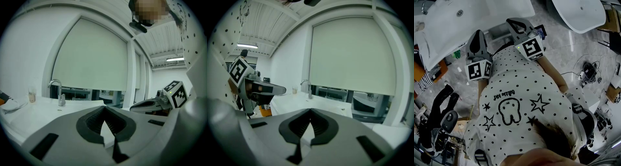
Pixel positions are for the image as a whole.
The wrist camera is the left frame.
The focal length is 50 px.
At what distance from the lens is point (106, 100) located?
155.7 centimetres

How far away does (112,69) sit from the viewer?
100.4cm

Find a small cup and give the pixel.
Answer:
[31,96]

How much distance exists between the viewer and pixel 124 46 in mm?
1237

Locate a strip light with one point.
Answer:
(175, 59)

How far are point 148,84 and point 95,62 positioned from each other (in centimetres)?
271.0

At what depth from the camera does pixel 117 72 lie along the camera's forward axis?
1072mm

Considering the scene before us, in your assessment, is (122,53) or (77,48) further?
(122,53)

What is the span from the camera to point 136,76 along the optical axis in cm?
155.4

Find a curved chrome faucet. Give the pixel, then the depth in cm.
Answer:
[60, 91], 37.8 cm

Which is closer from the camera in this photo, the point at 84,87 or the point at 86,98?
the point at 84,87

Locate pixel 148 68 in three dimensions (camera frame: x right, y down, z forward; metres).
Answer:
(2.384, -0.745, 1.996)

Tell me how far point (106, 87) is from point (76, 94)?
2.689ft

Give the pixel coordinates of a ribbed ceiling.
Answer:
(165,34)

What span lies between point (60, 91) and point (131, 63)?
154.4cm

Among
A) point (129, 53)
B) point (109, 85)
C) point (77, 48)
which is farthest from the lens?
point (129, 53)

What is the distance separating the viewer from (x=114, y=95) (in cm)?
158.7

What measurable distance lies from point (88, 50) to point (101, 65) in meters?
0.360

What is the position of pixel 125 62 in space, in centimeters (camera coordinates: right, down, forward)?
(61.4, -56.6, 123.3)

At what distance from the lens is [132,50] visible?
1208 mm

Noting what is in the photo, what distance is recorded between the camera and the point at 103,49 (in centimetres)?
88.6
